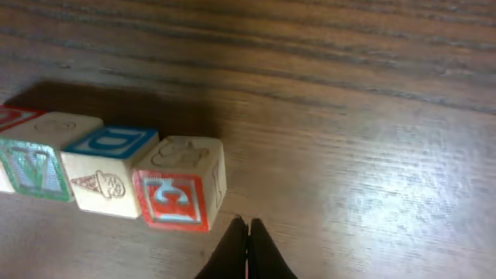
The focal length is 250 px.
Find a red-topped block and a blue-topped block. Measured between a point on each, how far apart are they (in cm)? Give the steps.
Red-topped block: pixel (14, 116), depth ≈ 11.8 cm
Blue-topped block: pixel (109, 158), depth ≈ 9.5 cm
Difference across the image ≈ 6.1 cm
Depth difference = 11.8 − 9.5 = 2.3 cm
Straight-line distance = √(difference across the image² + depth difference²) = √(6.1² + 2.3²) = 6.5 cm
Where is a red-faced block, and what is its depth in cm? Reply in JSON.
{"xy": [177, 197], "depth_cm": 9.2}
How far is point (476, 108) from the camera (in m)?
0.094
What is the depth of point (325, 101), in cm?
10.3
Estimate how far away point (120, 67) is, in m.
0.112
